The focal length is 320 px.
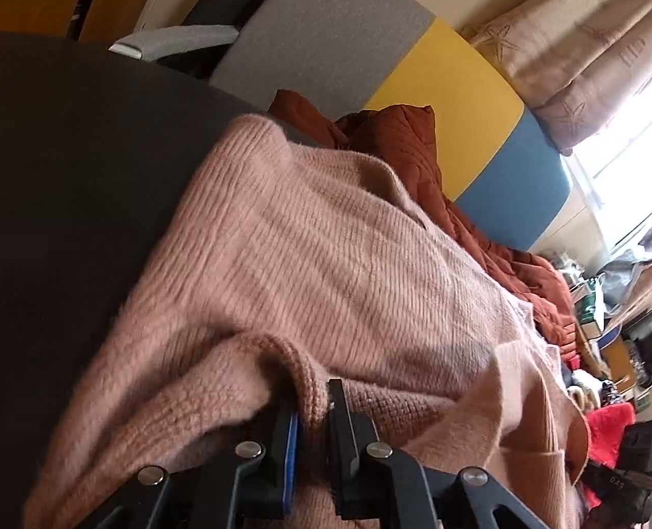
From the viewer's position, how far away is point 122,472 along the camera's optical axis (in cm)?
6.2

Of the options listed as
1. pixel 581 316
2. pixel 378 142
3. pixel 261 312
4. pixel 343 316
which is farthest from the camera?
pixel 581 316

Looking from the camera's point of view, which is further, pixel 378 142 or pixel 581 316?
pixel 581 316

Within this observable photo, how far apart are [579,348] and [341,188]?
1.348 m

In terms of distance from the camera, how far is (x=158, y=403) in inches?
3.26

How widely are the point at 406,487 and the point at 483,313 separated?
0.595 ft

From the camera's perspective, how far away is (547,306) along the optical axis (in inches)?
22.52

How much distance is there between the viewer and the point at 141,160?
16.0 centimetres

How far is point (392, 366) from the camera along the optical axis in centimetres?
14.5

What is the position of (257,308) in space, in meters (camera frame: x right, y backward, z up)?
(-0.028, -0.127, -0.018)

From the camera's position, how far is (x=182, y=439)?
7.8 centimetres

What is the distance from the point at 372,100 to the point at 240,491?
0.844 m

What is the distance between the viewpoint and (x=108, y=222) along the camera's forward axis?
124 mm

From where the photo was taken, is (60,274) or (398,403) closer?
(60,274)

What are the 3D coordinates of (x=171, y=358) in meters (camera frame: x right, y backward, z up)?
(-0.057, -0.102, -0.033)

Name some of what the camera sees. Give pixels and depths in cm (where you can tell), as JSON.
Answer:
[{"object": "dark table", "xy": [36, 214]}, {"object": "pink sweater", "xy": [318, 265], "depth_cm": 15.9}, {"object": "rust-red quilted jacket", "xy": [400, 148], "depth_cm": 54.7}]

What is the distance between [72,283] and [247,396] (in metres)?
0.085

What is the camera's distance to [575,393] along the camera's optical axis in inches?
16.66
